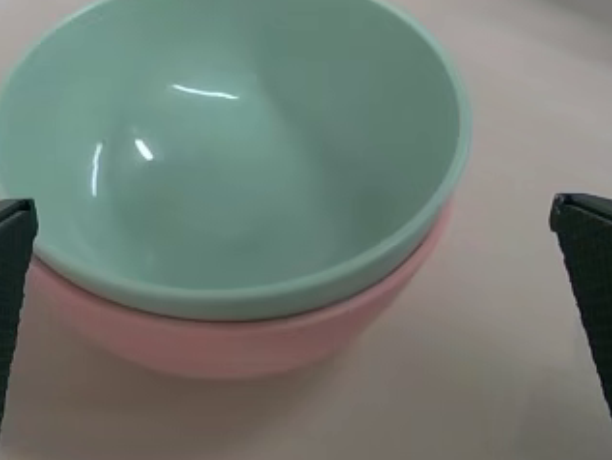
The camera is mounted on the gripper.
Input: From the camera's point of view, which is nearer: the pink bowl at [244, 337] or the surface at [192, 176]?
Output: the pink bowl at [244, 337]
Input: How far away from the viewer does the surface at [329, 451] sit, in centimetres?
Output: roughly 21.4 centimetres
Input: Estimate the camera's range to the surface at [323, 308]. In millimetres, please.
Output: roughly 179 millimetres
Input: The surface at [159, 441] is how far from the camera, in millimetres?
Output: roughly 209 millimetres
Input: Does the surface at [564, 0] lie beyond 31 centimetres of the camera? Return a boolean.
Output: true
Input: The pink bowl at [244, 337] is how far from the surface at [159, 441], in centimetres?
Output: roughly 5.4 centimetres
